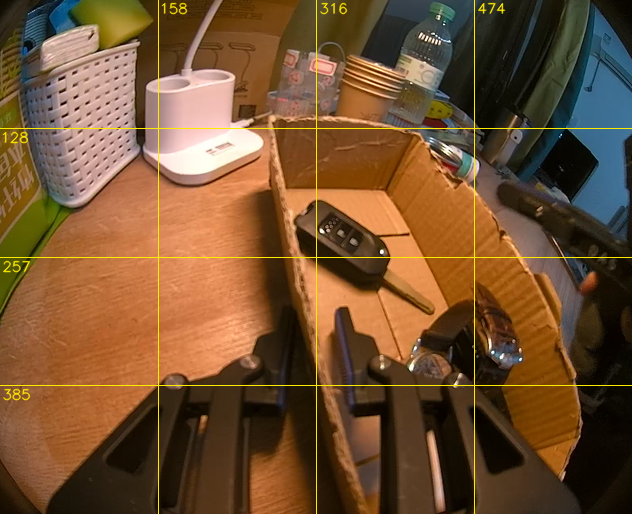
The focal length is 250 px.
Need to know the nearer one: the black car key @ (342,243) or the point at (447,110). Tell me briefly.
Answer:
The black car key @ (342,243) is in front.
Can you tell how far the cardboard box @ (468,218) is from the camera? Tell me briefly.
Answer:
Close to 14.8 cm.
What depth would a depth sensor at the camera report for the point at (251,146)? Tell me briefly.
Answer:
Around 21.3 cm.
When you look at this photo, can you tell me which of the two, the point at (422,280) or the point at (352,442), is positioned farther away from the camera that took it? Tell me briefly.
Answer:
The point at (422,280) is the more distant one.
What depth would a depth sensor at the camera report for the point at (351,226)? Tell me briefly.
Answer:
Close to 16.4 cm.
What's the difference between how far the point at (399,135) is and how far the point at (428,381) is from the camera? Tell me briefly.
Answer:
Around 11.1 cm, I think.
